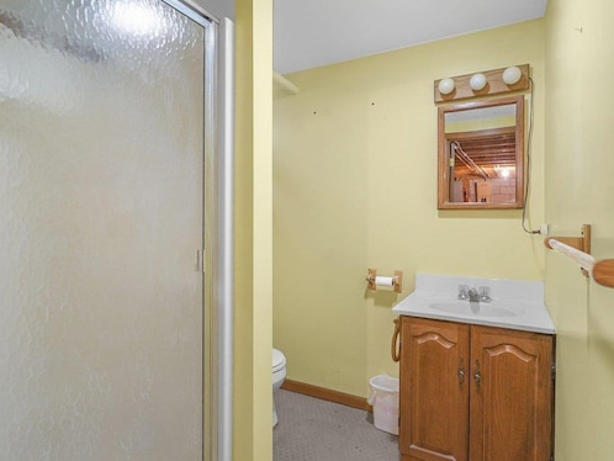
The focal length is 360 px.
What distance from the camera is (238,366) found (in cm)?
154

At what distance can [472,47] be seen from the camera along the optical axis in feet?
7.24

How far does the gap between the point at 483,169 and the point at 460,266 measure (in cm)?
61

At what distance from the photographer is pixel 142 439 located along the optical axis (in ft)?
4.08

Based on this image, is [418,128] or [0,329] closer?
[0,329]

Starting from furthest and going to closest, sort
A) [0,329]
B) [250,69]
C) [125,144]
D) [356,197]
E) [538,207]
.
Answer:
[356,197], [538,207], [250,69], [125,144], [0,329]

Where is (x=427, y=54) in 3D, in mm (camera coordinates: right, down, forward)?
(776, -1123, 2341)

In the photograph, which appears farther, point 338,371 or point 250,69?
point 338,371

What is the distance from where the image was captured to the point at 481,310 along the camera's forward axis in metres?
2.03

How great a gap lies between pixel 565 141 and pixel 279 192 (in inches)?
78.1

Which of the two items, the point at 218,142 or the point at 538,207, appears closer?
the point at 218,142

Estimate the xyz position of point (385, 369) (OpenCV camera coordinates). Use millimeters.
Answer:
(546, 967, 2440)

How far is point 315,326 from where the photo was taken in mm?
2724

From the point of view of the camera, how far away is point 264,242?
158cm

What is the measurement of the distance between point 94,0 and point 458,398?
2123mm

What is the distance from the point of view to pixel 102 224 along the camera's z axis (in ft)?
3.81

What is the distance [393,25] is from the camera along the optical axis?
2.17 metres

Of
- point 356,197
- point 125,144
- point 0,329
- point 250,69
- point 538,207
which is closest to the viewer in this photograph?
point 0,329

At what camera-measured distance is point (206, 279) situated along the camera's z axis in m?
1.50

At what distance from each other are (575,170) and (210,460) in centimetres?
174

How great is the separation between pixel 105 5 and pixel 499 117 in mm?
2016

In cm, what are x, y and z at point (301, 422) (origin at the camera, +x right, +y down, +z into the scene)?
(-3, 128, 234)

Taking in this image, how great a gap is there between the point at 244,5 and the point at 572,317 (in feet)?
5.65
